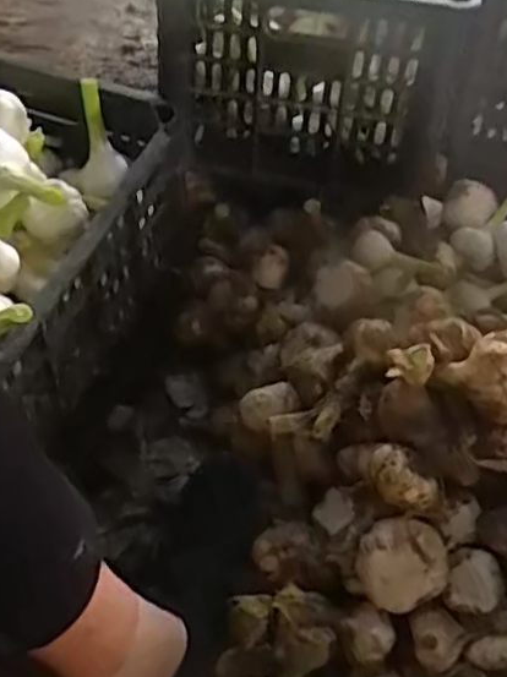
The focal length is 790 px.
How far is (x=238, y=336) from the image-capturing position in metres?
0.802

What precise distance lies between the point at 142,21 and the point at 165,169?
1.610 ft

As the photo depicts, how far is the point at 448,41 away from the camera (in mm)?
732

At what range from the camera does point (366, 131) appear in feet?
2.710

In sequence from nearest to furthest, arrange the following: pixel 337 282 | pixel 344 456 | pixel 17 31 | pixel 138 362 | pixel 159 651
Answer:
pixel 159 651 < pixel 344 456 < pixel 337 282 < pixel 138 362 < pixel 17 31

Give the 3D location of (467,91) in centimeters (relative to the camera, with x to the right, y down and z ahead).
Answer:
(23.9, -27.6, 86.0)

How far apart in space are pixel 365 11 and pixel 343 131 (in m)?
0.131

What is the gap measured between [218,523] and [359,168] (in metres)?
0.406

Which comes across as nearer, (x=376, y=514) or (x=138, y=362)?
(x=376, y=514)

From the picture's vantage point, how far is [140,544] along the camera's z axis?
28.08 inches

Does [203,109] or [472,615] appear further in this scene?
[203,109]

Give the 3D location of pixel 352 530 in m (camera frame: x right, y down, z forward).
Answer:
(0.073, 0.142, 0.592)

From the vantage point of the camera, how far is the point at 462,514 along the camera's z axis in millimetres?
600

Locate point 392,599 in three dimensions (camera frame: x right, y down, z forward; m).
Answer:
(0.099, 0.186, 0.572)

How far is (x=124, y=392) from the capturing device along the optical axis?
79.7cm

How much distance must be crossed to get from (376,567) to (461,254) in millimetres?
355

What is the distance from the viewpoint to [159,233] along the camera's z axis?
2.585 ft

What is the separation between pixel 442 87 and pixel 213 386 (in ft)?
1.253

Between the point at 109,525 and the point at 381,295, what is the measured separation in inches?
12.92

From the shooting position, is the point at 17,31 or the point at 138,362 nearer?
the point at 138,362

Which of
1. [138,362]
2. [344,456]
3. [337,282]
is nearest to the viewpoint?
[344,456]

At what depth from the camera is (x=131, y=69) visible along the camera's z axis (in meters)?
1.038

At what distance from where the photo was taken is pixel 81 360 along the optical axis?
68.9 centimetres
